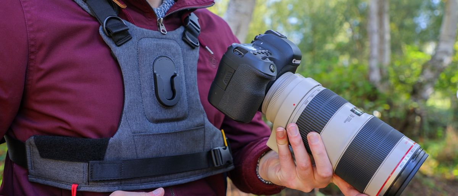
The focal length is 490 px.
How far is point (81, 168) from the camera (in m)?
0.57
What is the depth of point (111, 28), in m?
0.58
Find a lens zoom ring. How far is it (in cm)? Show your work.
Pixel: (366, 153)
Edges: (346, 182), (387, 124)
Apparent span = √((387 - 346)² + (182 - 124)²) = 71 px
Physical span ≈ 8.5 cm
Distance from the camera = focal length × physical span / apparent span = 490 × 8.5 / 71 = 58.7 cm
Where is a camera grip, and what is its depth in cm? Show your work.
Pixel: (244, 93)
Edges: (231, 118), (257, 69)
Apparent span = √((257 - 231)² + (118 - 69)²) = 55 px
Physical span ≈ 6.9 cm
Distance from the camera = focal length × physical span / apparent span = 490 × 6.9 / 55 = 61.5 cm
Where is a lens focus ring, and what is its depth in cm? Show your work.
Pixel: (318, 113)
Edges: (300, 135), (334, 93)
Apparent span = √((334 - 300)² + (135 - 93)²) = 54 px
Physical span ≈ 6.8 cm
Distance from the camera = focal length × physical span / apparent span = 490 × 6.8 / 54 = 61.7 cm
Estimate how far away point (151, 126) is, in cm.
60.4
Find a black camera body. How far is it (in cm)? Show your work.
Pixel: (251, 74)
Edges: (218, 109), (286, 37)
Apparent span = √((286 - 218)² + (109 - 37)²) = 99 px
Physical span ≈ 12.4 cm
Distance from the camera = focal length × physical span / apparent span = 490 × 12.4 / 99 = 61.4 cm
